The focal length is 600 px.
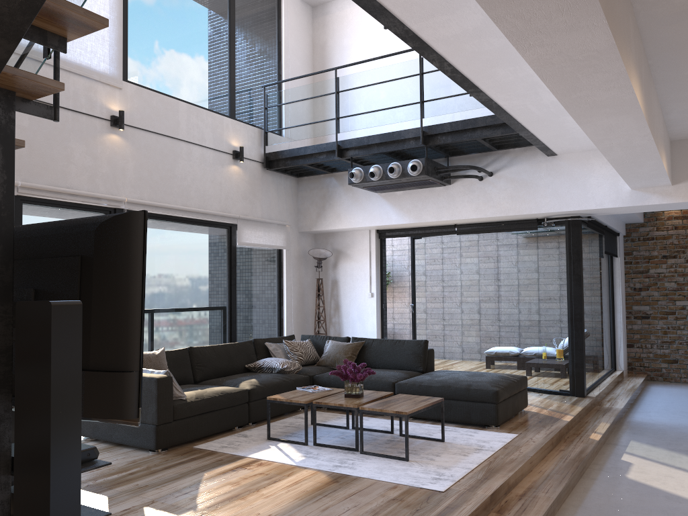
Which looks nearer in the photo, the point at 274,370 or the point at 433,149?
the point at 274,370

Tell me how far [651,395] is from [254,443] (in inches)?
225

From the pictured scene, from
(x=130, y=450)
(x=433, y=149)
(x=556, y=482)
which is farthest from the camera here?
(x=433, y=149)

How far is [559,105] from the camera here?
4.70 metres

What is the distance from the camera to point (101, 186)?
18.3 ft

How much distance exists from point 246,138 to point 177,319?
242cm

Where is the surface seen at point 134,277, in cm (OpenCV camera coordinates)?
(-74, 3, 209)

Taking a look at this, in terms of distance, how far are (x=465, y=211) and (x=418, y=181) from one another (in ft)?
2.24

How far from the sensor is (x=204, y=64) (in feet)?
22.5

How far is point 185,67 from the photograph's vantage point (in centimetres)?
662

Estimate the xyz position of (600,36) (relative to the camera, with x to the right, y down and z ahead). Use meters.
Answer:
(1.02, -0.92, 2.37)

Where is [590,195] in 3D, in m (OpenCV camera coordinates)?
(2.58, -0.75, 6.24)

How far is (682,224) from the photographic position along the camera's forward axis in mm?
8919

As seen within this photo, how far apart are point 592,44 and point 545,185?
420 centimetres

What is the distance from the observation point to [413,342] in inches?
255

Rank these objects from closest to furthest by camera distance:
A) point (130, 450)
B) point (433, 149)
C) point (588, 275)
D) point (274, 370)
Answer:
point (130, 450) < point (274, 370) < point (433, 149) < point (588, 275)

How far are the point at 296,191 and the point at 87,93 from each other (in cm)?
327

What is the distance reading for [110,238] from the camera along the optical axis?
211 centimetres

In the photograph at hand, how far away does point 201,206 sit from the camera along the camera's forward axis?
6670 millimetres

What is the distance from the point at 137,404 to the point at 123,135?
437 cm

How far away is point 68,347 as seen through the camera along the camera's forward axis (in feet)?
4.50

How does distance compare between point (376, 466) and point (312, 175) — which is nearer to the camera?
point (376, 466)

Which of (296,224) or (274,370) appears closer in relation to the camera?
(274,370)
